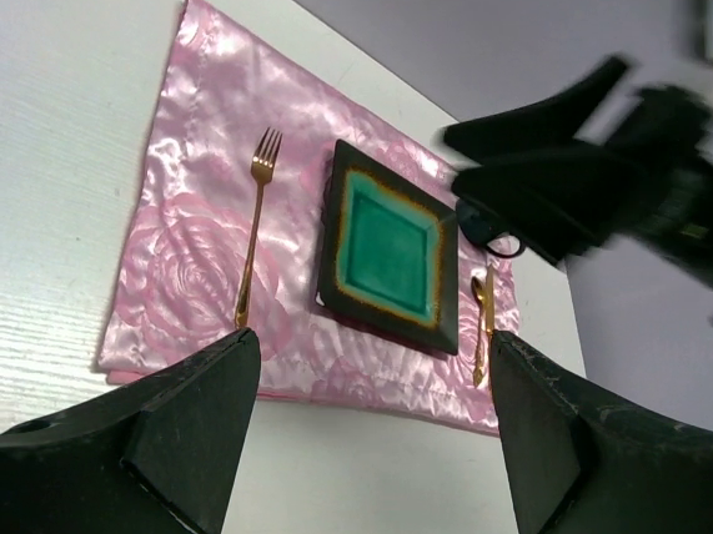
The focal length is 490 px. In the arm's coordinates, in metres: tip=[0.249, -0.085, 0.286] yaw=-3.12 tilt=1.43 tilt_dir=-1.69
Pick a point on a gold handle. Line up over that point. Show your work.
Gold handle: pixel (242, 305)
Spot straight below the gripper: (91, 448)
Error right in the image ≈ 0.085 m
Error up in the image ≈ 0.130 m
Image right, in the arm's axes = (cos(yaw), sin(yaw)) = (cos(-3.12), sin(-3.12)) = (-1.000, -0.022)
Image up, in the arm's axes = (-sin(yaw), cos(yaw)) = (0.022, -1.000)
Move = error right × image right + error up × image up = 0.085 × (-1.000, -0.022) + 0.130 × (0.022, -1.000) = (-0.082, -0.132) m
Target = tip + move = (0.249, -0.085) + (-0.082, -0.132) = (0.167, -0.217) m
Distance to move = √((-0.082)² + (-0.132)²) = 0.155 m
Lined up already (within 0.02 m)? 0.155 ≥ 0.02, so no
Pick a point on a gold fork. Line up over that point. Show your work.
Gold fork: pixel (262, 169)
Spot straight below the gripper: (91, 448)
Error right in the image ≈ 0.080 m
Error up in the image ≈ 0.279 m
Image right, in the arm's axes = (cos(yaw), sin(yaw)) = (cos(-3.12), sin(-3.12)) = (-1.000, -0.022)
Image up, in the arm's axes = (-sin(yaw), cos(yaw)) = (0.022, -1.000)
Move = error right × image right + error up × image up = 0.080 × (-1.000, -0.022) + 0.279 × (0.022, -1.000) = (-0.074, -0.281) m
Target = tip + move = (0.249, -0.085) + (-0.074, -0.281) = (0.175, -0.366) m
Distance to move = √((-0.074)² + (-0.281)²) = 0.291 m
Lined up already (within 0.02 m)? 0.291 ≥ 0.02, so no
